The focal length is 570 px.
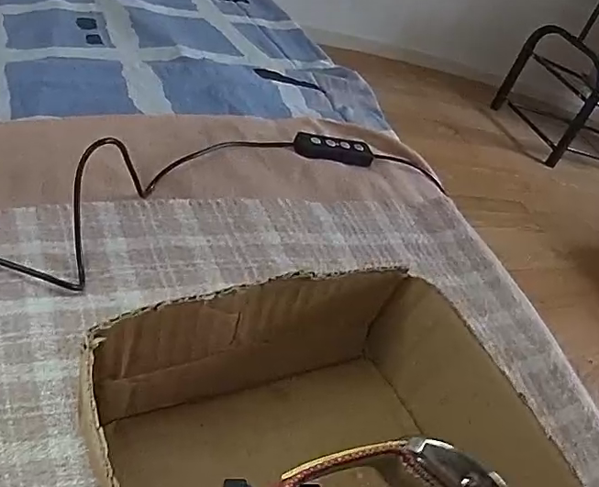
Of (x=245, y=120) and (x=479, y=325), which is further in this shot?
(x=245, y=120)

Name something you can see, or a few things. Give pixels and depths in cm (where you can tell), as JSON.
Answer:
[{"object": "wristwatch", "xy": [455, 479]}, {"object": "open cardboard box", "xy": [239, 349], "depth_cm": 24.6}]

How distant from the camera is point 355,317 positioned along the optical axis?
280 mm

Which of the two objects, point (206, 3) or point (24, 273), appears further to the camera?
point (206, 3)

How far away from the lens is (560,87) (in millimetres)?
2041

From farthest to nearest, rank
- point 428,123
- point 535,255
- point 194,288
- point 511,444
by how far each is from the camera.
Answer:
point 428,123 > point 535,255 > point 194,288 > point 511,444

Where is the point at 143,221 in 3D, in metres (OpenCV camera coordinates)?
(-0.094, -0.015, 0.335)

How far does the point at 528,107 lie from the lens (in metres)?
1.95

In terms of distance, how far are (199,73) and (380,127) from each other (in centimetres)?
19.4

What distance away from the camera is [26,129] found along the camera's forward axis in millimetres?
370

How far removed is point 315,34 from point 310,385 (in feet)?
5.18

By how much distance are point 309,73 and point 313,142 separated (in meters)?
0.21

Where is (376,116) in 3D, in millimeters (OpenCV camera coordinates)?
(84, -140, 606)

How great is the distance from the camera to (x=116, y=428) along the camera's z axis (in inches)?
8.78

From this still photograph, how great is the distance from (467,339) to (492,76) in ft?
6.62

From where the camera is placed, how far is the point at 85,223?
31.9cm

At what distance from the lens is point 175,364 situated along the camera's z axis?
229mm

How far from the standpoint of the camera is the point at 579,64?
5.602 ft
